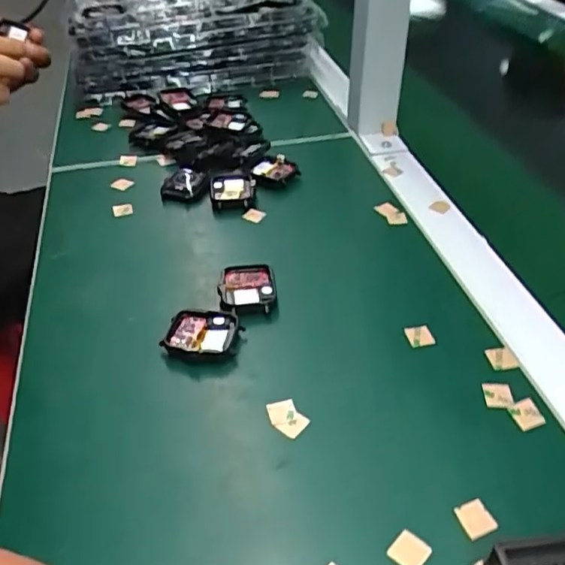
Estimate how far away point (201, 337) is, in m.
0.367
